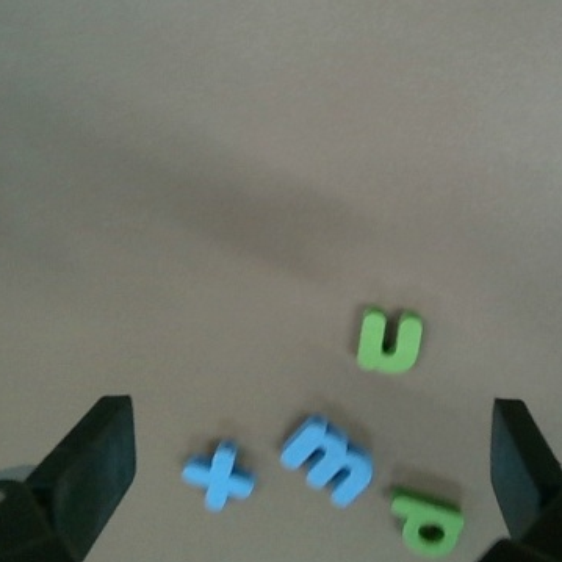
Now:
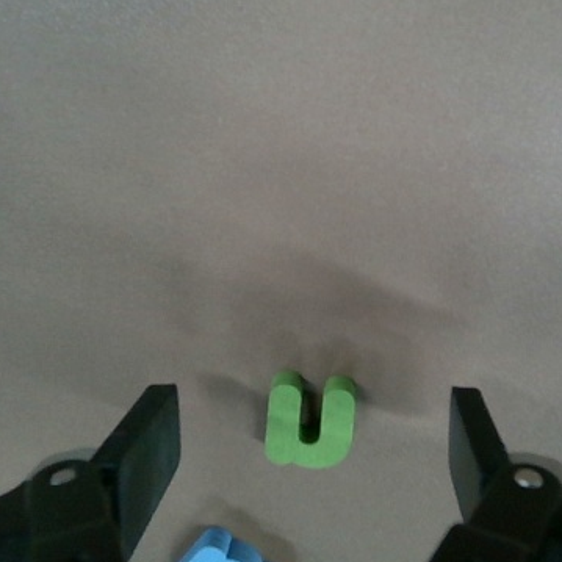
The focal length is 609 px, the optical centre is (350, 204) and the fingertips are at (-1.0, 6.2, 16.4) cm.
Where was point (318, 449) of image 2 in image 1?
[393, 360]
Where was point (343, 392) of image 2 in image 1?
[414, 321]
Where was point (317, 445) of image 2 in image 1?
[393, 357]
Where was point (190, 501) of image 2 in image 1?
[298, 394]
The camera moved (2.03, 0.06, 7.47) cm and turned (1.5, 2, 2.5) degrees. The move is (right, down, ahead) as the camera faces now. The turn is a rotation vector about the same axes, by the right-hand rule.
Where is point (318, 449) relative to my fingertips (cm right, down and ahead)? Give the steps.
Same point in image 1: (393, 360)
Lens distortion: small
Corrected for the turn = (393, 360) rotated by (-1.5, -2, -2.5) degrees = (379, 375)
Disparity in y = 375 - 449 = -74 px
Pixels from centre = 375 - 204 = 171 px
Depth = (focal length * move down - pixels from centre * move ahead) / disparity = (609 * 0.06 - 171 * 7.47) / (-74) = (36.54 - 1277.37) / (-74) = -1240.83 / (-74) = 16.8 cm
Right of the camera = (x - centre x) * depth / focal length = (318 - 350) * 16.8 / 609 = -0.9 cm
Down from the camera = (y - centre y) * depth / focal length = (449 - 204) * 16.8 / 609 = 6.8 cm
From the fingertips = (right, down, depth) - fingertips = (-0.9, 6.8, 16.8) - (-1.0, 6.2, 16.4) = (0.1, 0.6, 0.4) cm
If I closed now, would that point be between the fingertips? yes
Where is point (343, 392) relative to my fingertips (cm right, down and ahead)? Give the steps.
Same point in image 1: (414, 321)
Lens distortion: small
Corrected for the turn = (414, 321) rotated by (-1.5, -2, -2.5) degrees = (398, 335)
Disparity in y = 335 - 392 = -57 px
Pixels from centre = 335 - 204 = 131 px
Depth = (focal length * move down - pixels from centre * move ahead) / disparity = (609 * 0.06 - 131 * 7.47) / (-57) = (36.54 - 978.57) / (-57) = -942.03 / (-57) = 16.5 cm
Right of the camera = (x - centre x) * depth / focal length = (343 - 350) * 16.5 / 609 = -0.2 cm
Down from the camera = (y - centre y) * depth / focal length = (392 - 204) * 16.5 / 609 = 5.1 cm
From the fingertips = (right, down, depth) - fingertips = (-0.2, 5.1, 16.5) - (-1.0, 6.2, 16.4) = (0.8, -1.1, 0.1) cm
If I closed now, would that point be between the fingertips? maybe
